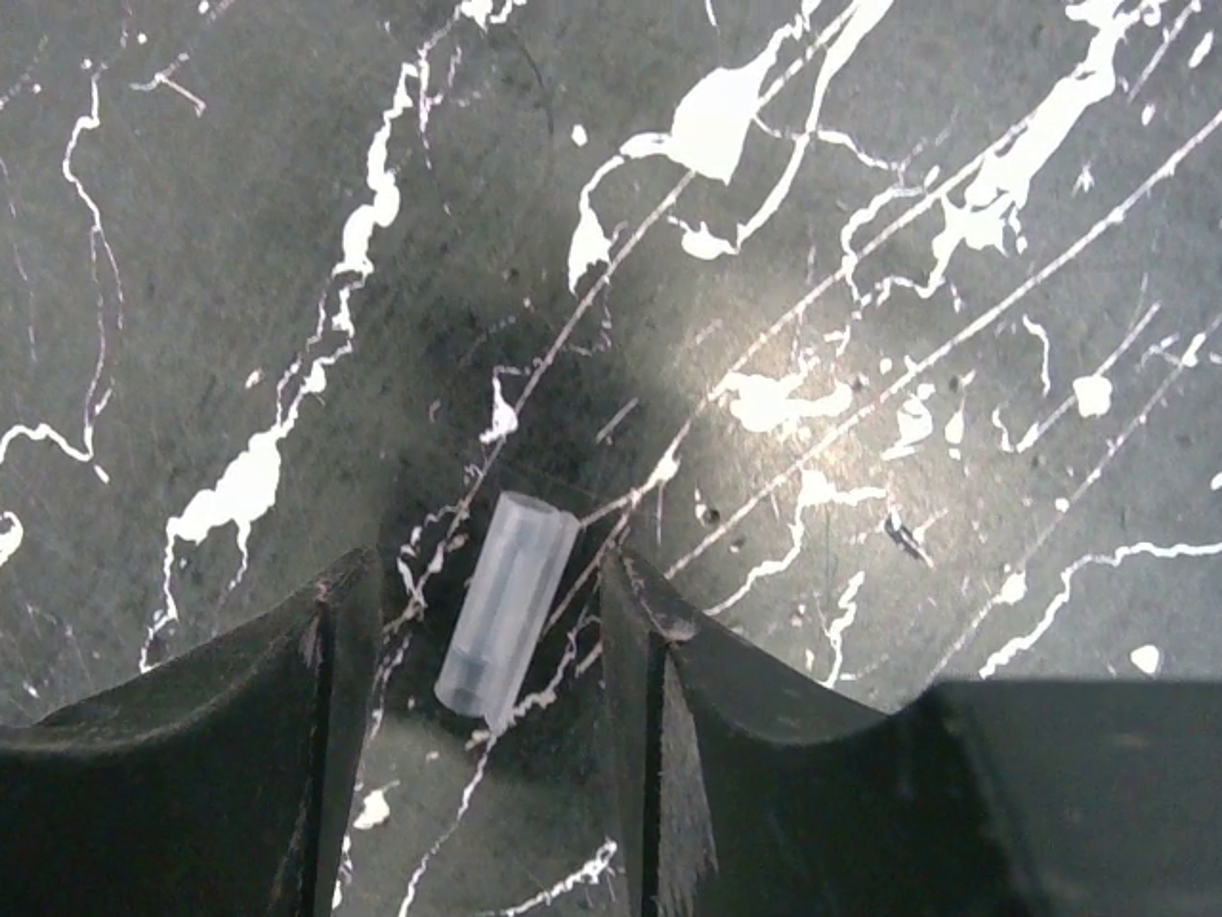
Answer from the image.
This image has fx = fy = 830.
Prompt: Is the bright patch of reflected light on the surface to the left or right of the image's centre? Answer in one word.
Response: Right

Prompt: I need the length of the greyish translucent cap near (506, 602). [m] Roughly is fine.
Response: 0.04 m.

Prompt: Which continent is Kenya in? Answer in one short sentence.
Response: Kenya is in Africa.

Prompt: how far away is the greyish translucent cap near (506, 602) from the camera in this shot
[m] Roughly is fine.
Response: 0.15 m.

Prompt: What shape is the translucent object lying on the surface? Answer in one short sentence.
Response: It is long and roughly cylindrical, like a short tube.

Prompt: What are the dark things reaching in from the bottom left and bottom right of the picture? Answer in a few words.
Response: black gripper fingers

